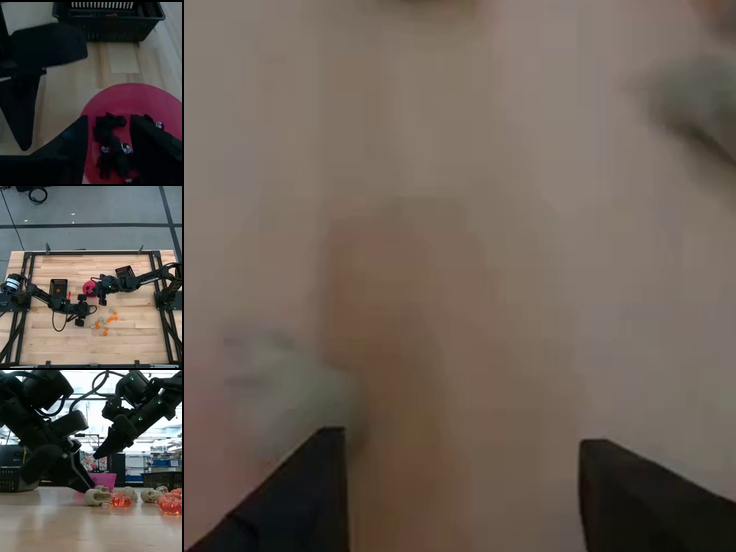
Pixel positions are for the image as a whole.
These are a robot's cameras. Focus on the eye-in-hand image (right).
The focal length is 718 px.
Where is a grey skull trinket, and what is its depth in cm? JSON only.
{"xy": [281, 380], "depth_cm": 12.3}
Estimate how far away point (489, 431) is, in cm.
12.7
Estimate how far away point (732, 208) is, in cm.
13.0
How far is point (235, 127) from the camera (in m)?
0.177
